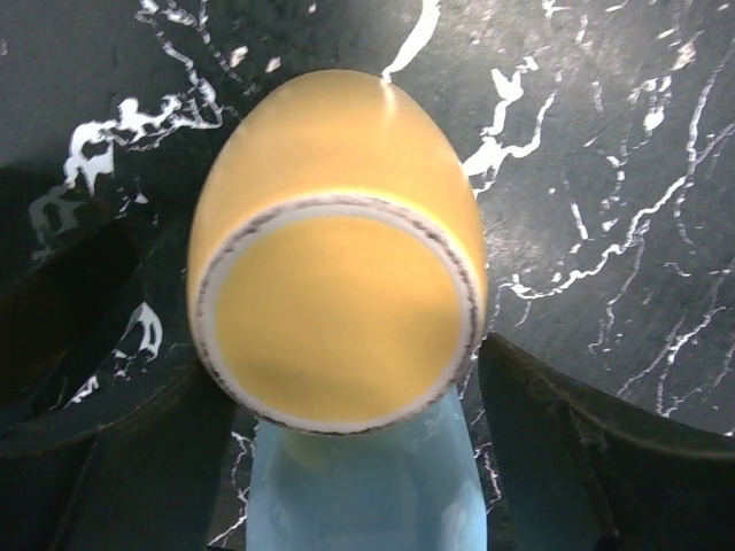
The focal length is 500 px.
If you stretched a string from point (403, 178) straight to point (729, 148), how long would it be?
Approx. 16.2 centimeters

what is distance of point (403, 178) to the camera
Approx. 9.7 centimeters

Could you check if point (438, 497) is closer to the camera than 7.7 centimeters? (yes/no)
No

